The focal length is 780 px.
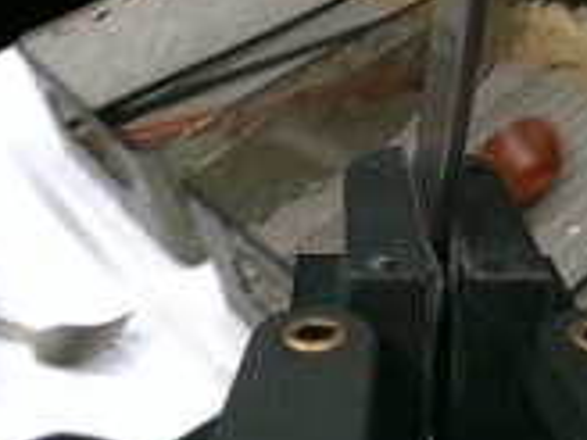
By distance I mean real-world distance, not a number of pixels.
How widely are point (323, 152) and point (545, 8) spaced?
167 mm

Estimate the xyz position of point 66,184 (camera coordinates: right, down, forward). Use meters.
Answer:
(-0.132, -0.022, 0.461)

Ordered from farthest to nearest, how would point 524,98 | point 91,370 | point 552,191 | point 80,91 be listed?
point 80,91 → point 524,98 → point 552,191 → point 91,370

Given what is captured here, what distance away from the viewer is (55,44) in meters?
0.453

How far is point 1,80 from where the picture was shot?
559 mm

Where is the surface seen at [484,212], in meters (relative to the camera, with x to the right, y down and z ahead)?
(0.022, -0.001, 0.088)

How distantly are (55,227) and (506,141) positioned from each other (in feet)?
0.805

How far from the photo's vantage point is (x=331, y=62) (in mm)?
378

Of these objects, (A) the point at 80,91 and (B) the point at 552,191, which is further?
(A) the point at 80,91

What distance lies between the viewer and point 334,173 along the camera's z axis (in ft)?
1.252

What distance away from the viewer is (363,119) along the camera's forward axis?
377 mm

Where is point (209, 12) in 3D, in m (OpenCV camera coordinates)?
(-0.055, -0.137, 0.505)

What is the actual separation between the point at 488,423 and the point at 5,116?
0.502 meters

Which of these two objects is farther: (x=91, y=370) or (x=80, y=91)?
(x=80, y=91)

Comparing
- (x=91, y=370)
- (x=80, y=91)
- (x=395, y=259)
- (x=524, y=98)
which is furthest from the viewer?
(x=80, y=91)

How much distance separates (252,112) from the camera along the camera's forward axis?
360 mm

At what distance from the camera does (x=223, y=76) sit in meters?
0.506

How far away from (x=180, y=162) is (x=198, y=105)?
0.147m

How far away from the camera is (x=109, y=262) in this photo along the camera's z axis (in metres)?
0.407

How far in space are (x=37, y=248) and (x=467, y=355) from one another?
1.244 ft

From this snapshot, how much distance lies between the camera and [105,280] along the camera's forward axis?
399 mm

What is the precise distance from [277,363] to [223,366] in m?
0.286
